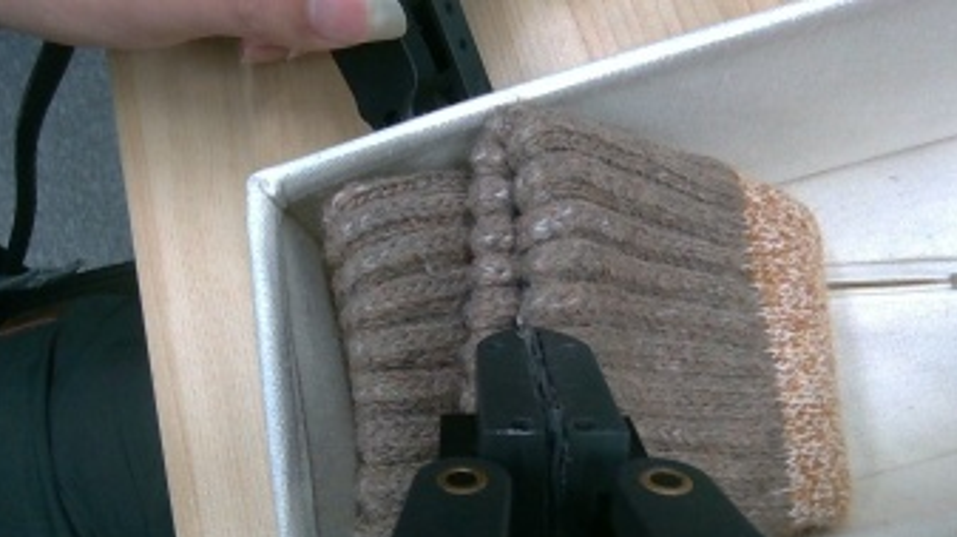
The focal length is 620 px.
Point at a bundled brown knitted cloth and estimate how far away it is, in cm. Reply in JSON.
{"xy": [637, 251], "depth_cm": 13.9}
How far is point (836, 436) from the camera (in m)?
0.153
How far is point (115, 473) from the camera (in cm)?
26.8
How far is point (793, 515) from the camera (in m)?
0.149
